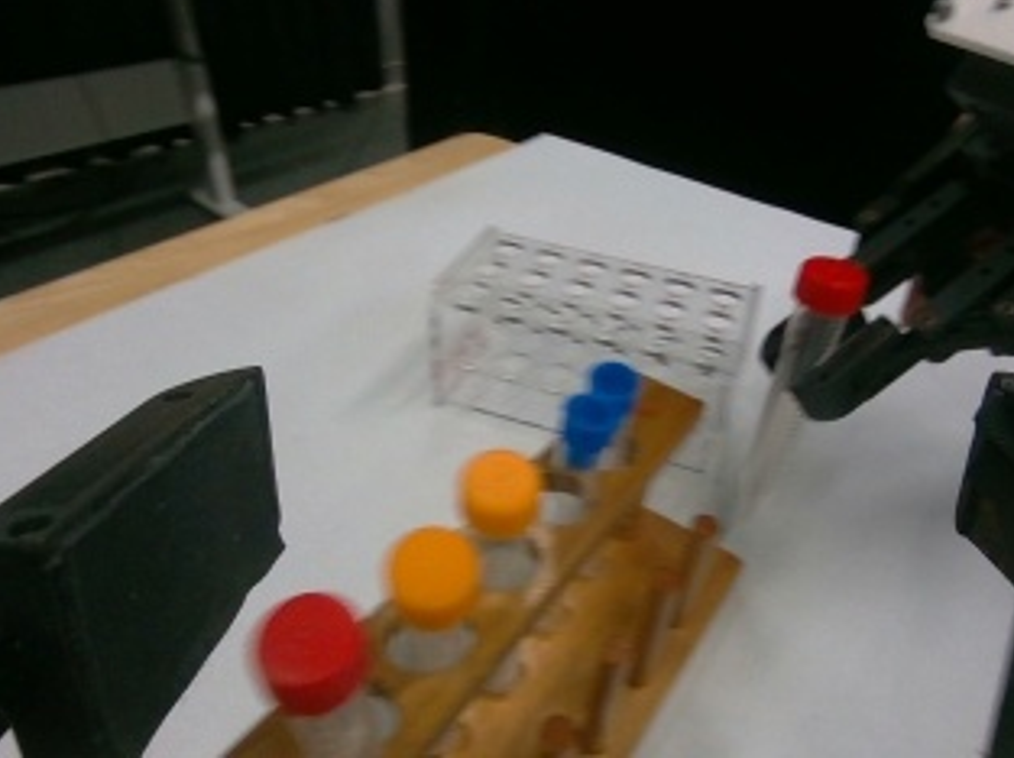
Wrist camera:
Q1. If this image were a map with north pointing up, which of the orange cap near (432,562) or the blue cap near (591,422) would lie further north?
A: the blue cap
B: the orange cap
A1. A

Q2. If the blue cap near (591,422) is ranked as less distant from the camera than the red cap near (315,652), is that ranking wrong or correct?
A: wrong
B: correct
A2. A

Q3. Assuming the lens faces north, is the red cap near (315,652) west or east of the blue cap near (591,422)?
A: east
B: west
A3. B

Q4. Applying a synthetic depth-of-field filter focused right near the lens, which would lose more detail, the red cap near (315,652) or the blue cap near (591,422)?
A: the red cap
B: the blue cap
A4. B

